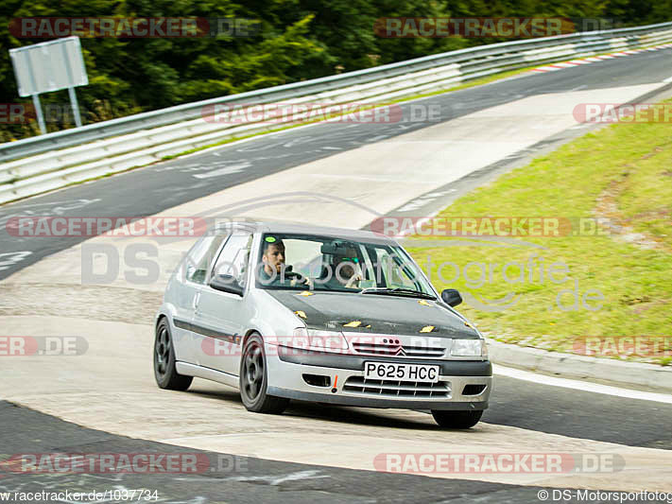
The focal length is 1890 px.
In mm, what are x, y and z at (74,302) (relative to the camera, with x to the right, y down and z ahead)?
(-3482, 666, 25118)

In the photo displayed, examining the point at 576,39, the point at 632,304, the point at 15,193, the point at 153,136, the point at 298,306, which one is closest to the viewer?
the point at 298,306

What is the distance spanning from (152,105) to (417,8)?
1896 centimetres

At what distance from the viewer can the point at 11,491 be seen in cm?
891

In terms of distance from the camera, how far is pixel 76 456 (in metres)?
10.4

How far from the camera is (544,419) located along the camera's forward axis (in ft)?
49.6

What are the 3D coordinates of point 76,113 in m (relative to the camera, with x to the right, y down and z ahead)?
(-6.00, -3.18, 43.59)

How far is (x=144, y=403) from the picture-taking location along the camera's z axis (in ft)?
46.2

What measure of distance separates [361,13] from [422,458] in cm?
6506

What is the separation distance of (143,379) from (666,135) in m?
20.8

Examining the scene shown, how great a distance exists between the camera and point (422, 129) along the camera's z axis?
4892 cm

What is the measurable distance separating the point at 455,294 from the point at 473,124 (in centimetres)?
3303

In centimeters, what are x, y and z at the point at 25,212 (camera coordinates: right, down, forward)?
(-580, -74, 3534)

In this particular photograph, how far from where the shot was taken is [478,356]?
14.1 meters

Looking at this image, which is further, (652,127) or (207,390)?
(652,127)

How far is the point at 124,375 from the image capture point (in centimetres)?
1792

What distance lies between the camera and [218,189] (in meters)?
38.1

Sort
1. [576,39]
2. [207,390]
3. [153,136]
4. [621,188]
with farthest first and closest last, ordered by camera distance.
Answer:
[576,39]
[153,136]
[621,188]
[207,390]

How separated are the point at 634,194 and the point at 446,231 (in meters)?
3.04

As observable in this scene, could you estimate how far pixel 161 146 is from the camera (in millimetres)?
44786

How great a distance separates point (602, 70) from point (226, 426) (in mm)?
52642

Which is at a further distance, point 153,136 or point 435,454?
point 153,136

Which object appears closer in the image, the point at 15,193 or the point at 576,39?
the point at 15,193
